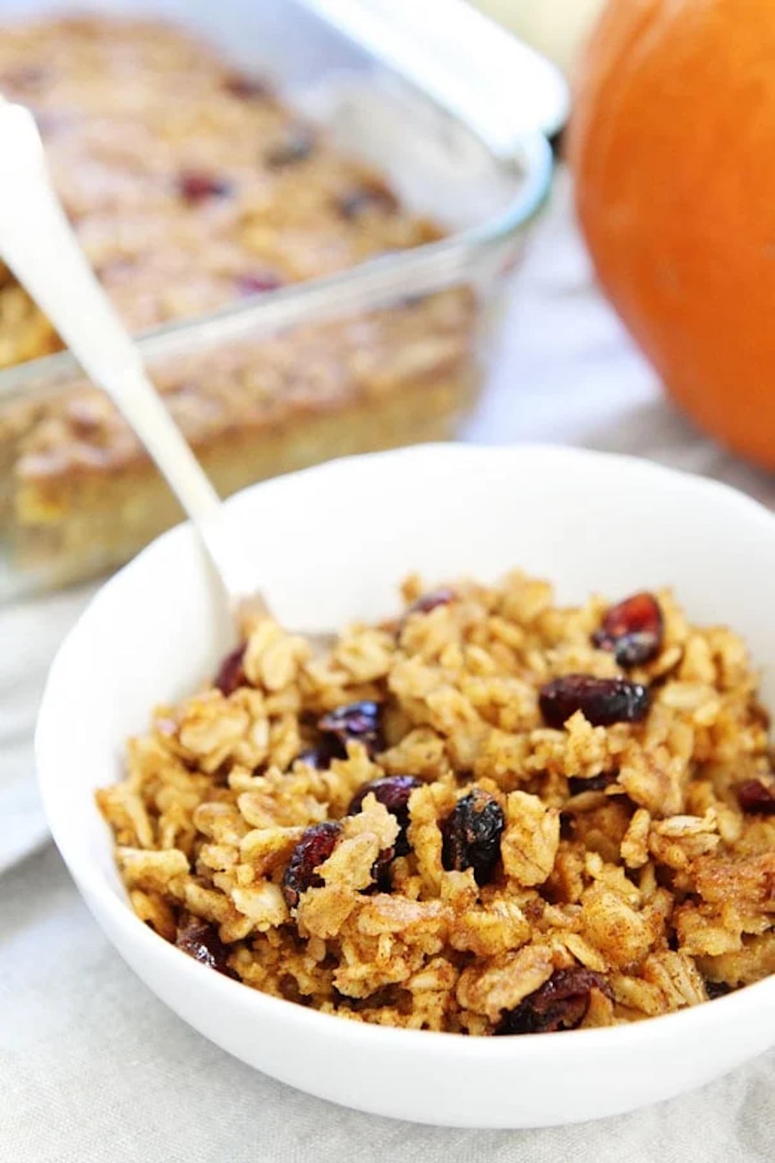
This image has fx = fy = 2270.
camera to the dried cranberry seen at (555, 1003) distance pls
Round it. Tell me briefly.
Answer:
The dried cranberry seen at (555, 1003) sits 32 centimeters from the camera.
